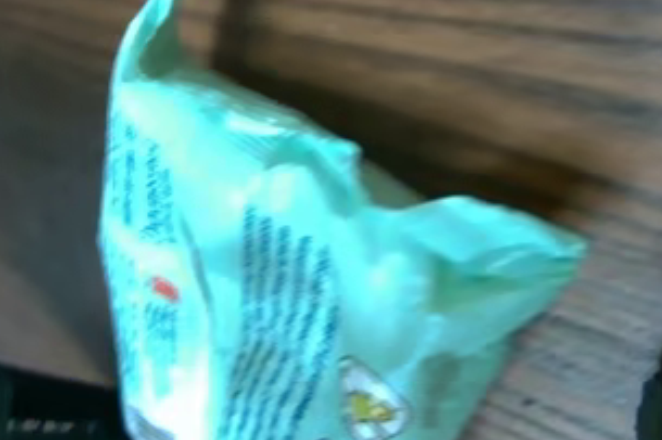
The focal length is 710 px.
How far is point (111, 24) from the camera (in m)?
0.149
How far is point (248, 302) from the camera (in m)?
0.105
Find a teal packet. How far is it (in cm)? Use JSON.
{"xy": [326, 298], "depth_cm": 9.5}
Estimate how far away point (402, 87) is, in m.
0.109
